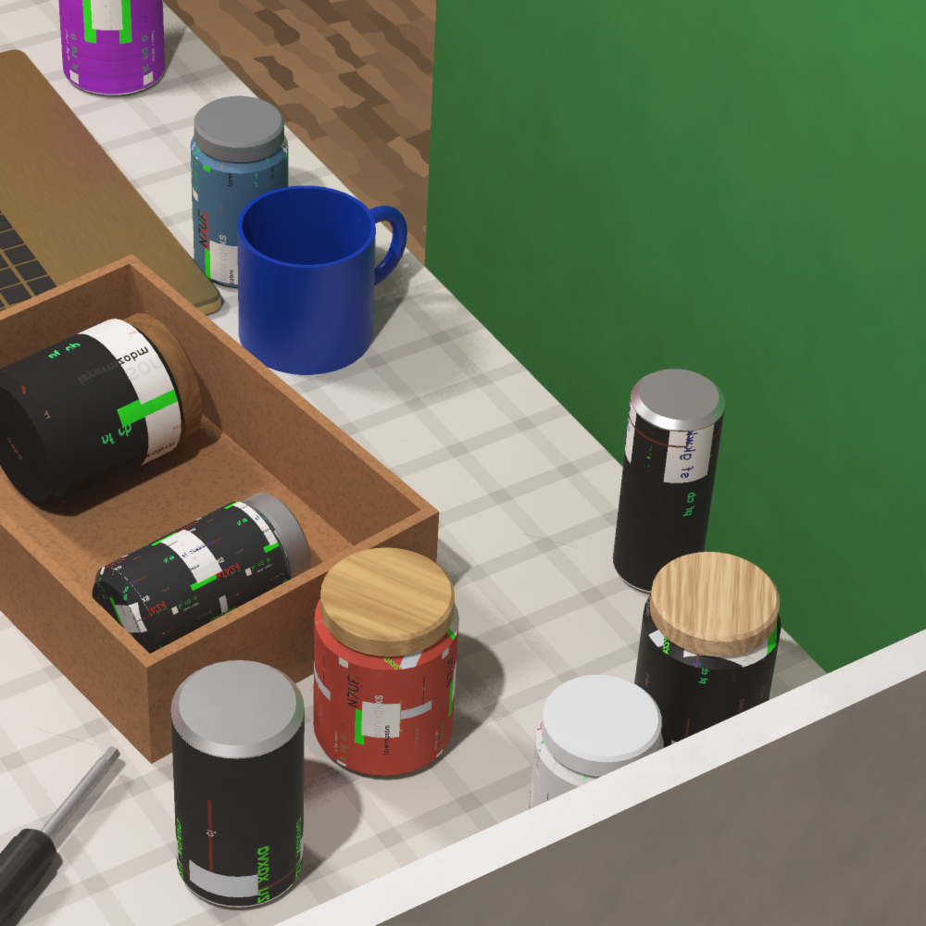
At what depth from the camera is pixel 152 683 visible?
141.2cm

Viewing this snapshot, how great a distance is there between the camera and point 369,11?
3409mm

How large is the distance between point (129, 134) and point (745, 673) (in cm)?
71.5

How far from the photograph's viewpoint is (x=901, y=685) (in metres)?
1.17

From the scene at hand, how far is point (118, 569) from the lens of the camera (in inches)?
57.90

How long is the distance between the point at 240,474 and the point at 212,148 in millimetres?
221

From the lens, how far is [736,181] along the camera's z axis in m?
2.08

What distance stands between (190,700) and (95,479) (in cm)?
28.5

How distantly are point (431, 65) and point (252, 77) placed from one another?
0.22 m

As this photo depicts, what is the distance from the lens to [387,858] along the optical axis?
1408 mm

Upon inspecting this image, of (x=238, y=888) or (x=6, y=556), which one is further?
(x=6, y=556)

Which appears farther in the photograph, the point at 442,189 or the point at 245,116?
the point at 442,189

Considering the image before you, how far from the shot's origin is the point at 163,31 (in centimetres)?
193.4

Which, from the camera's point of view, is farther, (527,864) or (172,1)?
(172,1)

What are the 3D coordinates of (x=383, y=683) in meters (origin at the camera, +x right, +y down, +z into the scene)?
(-0.041, 0.116, 1.397)

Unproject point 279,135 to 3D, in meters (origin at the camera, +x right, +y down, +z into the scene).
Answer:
(-0.118, -0.209, 1.707)

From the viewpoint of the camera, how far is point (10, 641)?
1516 mm

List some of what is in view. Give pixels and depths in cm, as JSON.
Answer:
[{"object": "jar", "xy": [203, 570], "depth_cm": 147.9}]
